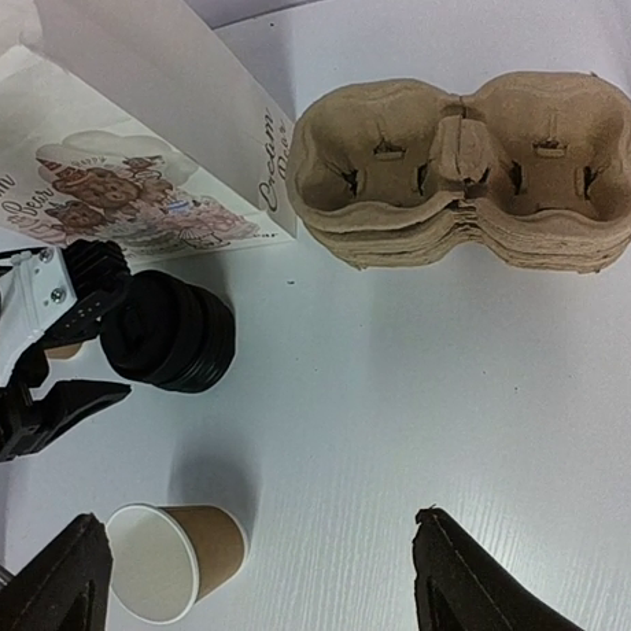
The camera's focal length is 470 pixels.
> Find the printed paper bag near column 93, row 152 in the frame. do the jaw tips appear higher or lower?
lower
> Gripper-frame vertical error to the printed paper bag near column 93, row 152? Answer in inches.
up by 2.1 inches
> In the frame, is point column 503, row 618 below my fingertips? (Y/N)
Y
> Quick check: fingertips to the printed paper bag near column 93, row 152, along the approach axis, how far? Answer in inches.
8.3 inches
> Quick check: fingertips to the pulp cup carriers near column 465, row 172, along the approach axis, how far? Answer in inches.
6.8 inches
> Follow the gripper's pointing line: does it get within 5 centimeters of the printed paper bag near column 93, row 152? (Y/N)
N
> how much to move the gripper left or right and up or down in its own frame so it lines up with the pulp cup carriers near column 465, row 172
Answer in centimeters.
right by 11.0 centimeters; up by 4.9 centimeters
